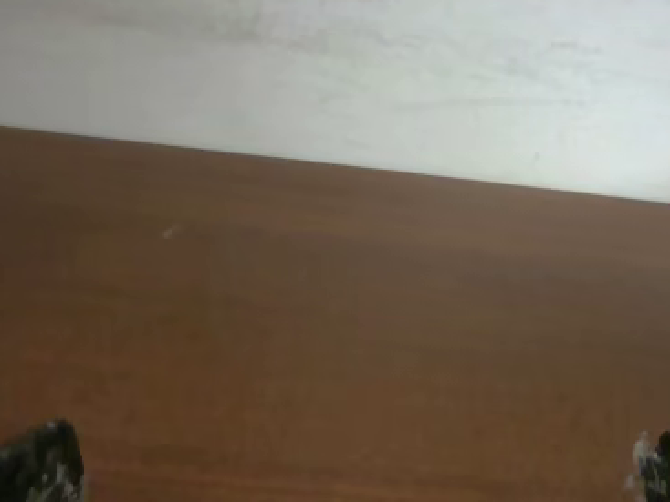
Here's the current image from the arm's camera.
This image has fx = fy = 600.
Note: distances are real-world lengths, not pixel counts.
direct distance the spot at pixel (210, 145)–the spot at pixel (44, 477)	0.577 m
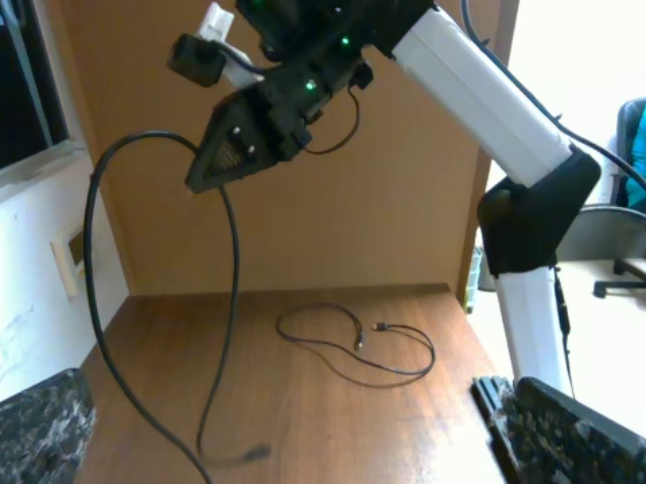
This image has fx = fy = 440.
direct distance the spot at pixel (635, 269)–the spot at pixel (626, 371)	0.998 m
